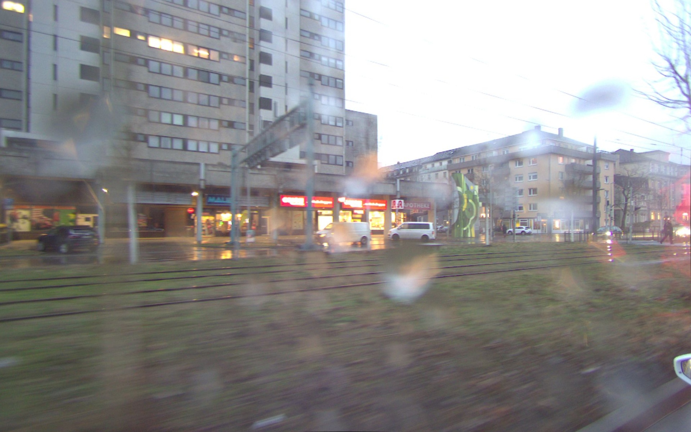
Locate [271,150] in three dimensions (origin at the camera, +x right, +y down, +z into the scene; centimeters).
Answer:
(-443, -378, 2044)

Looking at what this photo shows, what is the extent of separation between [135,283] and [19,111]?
40216 millimetres

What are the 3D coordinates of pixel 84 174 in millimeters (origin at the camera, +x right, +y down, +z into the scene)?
(-19915, -3237, 26793)

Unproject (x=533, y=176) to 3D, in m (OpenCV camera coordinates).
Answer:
(34.58, -7.60, 65.96)

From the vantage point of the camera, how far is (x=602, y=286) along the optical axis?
26.0 ft

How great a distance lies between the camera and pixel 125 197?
29.7m

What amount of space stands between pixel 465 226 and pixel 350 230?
75.0ft

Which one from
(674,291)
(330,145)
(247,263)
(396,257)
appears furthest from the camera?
(330,145)

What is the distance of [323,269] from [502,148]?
72.3 metres

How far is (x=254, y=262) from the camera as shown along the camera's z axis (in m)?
11.9

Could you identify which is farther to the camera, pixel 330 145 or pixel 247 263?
pixel 330 145

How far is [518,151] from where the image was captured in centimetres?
6791

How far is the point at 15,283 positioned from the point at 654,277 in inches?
593

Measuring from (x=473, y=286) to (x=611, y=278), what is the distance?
417cm

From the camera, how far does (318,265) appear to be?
35.8ft

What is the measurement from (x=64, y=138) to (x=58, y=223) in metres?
7.29

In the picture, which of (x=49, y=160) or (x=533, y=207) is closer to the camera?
(x=49, y=160)

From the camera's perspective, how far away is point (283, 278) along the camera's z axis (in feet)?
27.5

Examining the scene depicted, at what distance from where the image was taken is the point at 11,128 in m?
34.4

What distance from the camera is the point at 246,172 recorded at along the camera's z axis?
2778cm

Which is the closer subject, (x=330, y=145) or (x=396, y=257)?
(x=396, y=257)

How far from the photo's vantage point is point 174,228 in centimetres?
3632

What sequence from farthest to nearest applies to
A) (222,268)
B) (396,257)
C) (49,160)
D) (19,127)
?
1. (19,127)
2. (49,160)
3. (396,257)
4. (222,268)
